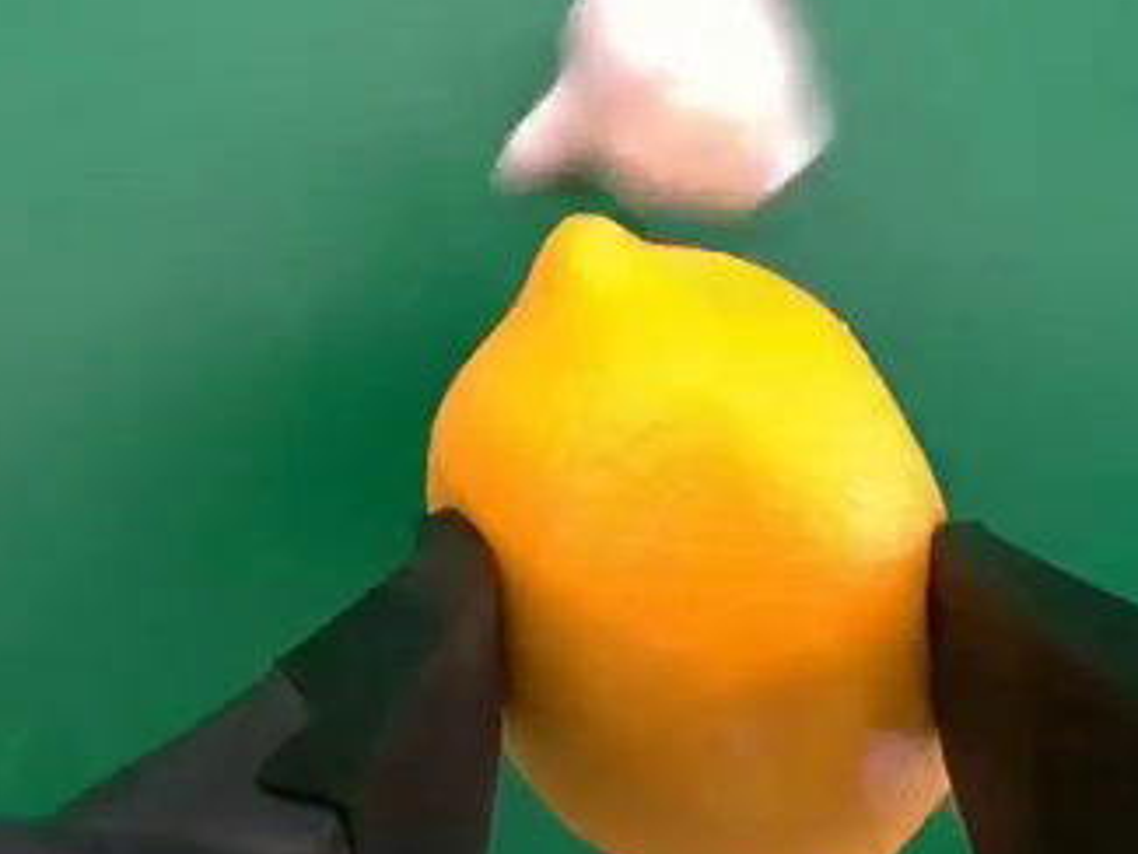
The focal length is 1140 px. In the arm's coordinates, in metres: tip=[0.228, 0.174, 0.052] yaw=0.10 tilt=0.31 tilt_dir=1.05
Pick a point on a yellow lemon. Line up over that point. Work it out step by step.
Yellow lemon: pixel (688, 554)
Spot straight below the gripper: (702, 586)
Error right in the image ≈ -0.005 m
Error up in the image ≈ 0.007 m
Image right, in the arm's axes = (cos(yaw), sin(yaw)) = (cos(0.10), sin(0.10)) = (0.995, 0.100)
Image up, in the arm's axes = (-sin(yaw), cos(yaw)) = (-0.100, 0.995)
Move = error right × image right + error up × image up = -0.005 × (0.995, 0.100) + 0.007 × (-0.100, 0.995) = (-0.006, 0.006) m
Target = tip + move = (0.228, 0.174) + (-0.006, 0.006) = (0.222, 0.180) m
Length of the move = √((-0.006)² + 0.006²) = 0.008 m
Lined up to begin with (within 0.02 m)? 0.008 < 0.02, so yes
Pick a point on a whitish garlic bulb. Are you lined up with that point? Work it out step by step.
Whitish garlic bulb: pixel (674, 47)
Spot straight below the gripper: (702, 586)
Error right in the image ≈ 0.004 m
Error up in the image ≈ 0.057 m
Image right, in the arm's axes = (cos(yaw), sin(yaw)) = (cos(0.10), sin(0.10)) = (0.995, 0.100)
Image up, in the arm's axes = (-sin(yaw), cos(yaw)) = (-0.100, 0.995)
Move = error right × image right + error up × image up = 0.004 × (0.995, 0.100) + 0.057 × (-0.100, 0.995) = (-0.002, 0.057) m
Target = tip + move = (0.228, 0.174) + (-0.002, 0.057) = (0.226, 0.231) m
Length of the move = √((-0.002)² + 0.057²) = 0.057 m
Lined up (within 0.02 m)? 0.057 ≥ 0.02, so no
